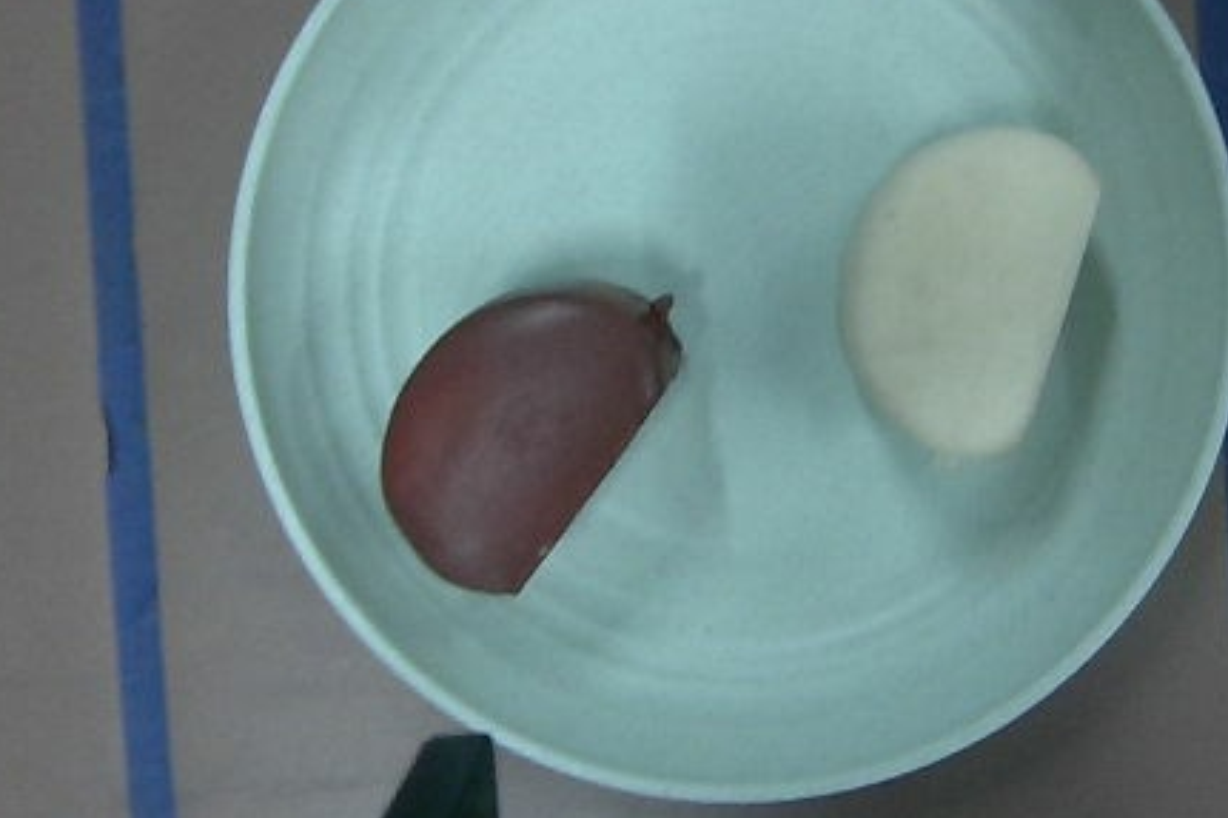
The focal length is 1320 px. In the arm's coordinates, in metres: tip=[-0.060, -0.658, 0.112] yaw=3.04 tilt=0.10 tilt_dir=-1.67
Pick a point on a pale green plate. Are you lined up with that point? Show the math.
Pale green plate: at (639, 55)
Spot straight below the gripper: (848, 557)
Offset right in the image: about -0.042 m
Offset up in the image: about 0.105 m
Image right, in the arm's axes = (cos(yaw), sin(yaw)) = (cos(3.04), sin(3.04)) = (-0.995, 0.101)
Image up, in the arm's axes = (-sin(yaw), cos(yaw)) = (-0.101, -0.995)
Move = offset right * image right + offset up * image up = -0.042 * (-0.995, 0.101) + 0.105 * (-0.101, -0.995) = (0.031, -0.109) m
New position = tip + move = (-0.060, -0.658) + (0.031, -0.109) = (-0.029, -0.767) m
Distance to move = sqrt(0.031^2 + (-0.109)^2) = 0.113 m
Lined up (within 0.02 m)? 0.113 >= 0.02, so no
